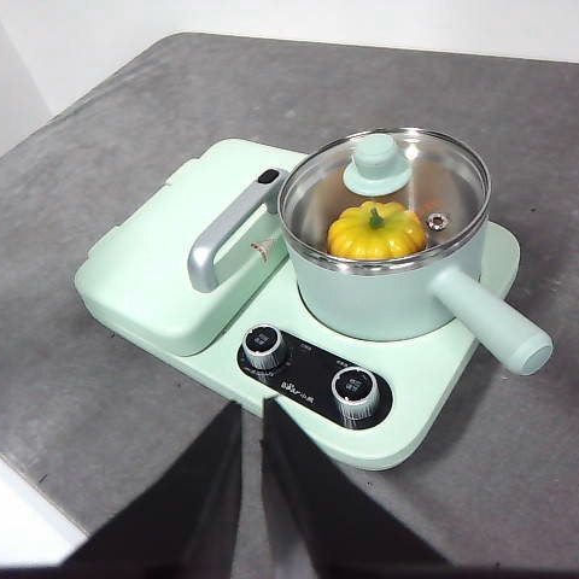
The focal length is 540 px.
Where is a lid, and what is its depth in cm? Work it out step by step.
Pixel: (385, 181)
Edges: (282, 216), (489, 184)
Apparent size = sqrt((489 - 282)^2 + (216 - 184)^2) = 209 px
Physical size: about 15.4 cm
Distance = focal length * physical size / apparent size = 540 * 15.4 / 209 = 39.8 cm
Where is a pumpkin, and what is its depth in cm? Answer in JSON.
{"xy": [375, 233], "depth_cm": 44.1}
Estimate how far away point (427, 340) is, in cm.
42.4
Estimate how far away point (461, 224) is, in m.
0.395
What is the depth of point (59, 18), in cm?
132.1
